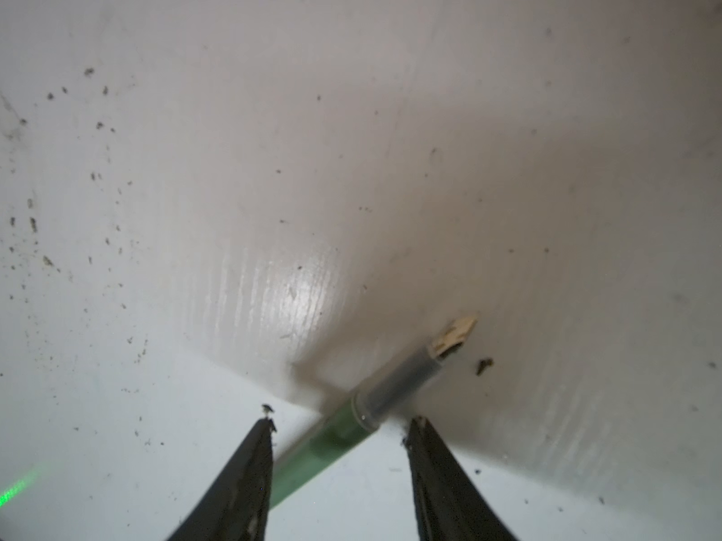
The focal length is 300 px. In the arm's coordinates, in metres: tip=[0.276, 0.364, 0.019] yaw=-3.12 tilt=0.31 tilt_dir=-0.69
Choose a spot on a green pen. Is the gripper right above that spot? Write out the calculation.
Green pen: pixel (320, 450)
Spot straight below the gripper: (342, 420)
Gap right in the image ~ -0.008 m
Gap up in the image ~ -0.014 m
Image right, in the arm's axes = (cos(yaw), sin(yaw)) = (cos(-3.12), sin(-3.12)) = (-1.000, -0.022)
Image up, in the arm's axes = (-sin(yaw), cos(yaw)) = (0.022, -1.000)
Move = gap right * image right + gap up * image up = -0.008 * (-1.000, -0.022) + (-0.014) * (0.022, -1.000) = (0.008, 0.014) m
Target = tip + move = (0.276, 0.364) + (0.008, 0.014) = (0.284, 0.378) m
Length of the move = sqrt(0.008**2 + 0.014**2) = 0.016 m
Lined up (within 0.02 m)? 0.016 < 0.02, so yes
